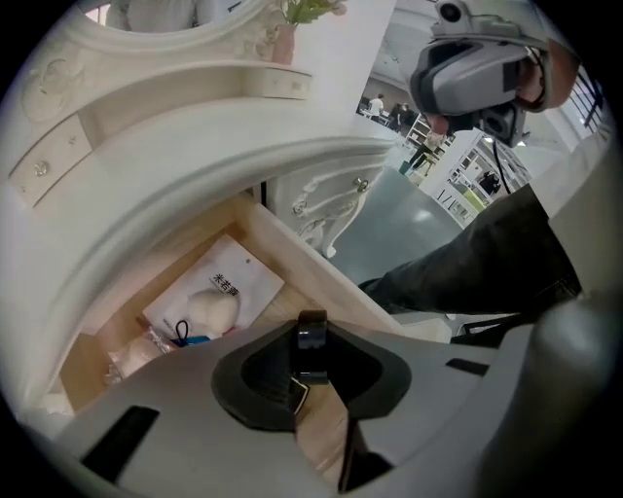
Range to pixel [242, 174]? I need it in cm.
9.2 centimeters

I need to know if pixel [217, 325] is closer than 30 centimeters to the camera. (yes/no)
Yes

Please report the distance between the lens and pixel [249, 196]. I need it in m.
0.147 meters

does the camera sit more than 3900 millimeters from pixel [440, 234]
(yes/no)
No

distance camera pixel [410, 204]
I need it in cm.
217.3 centimeters

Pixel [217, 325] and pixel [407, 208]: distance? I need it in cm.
264.8 centimeters

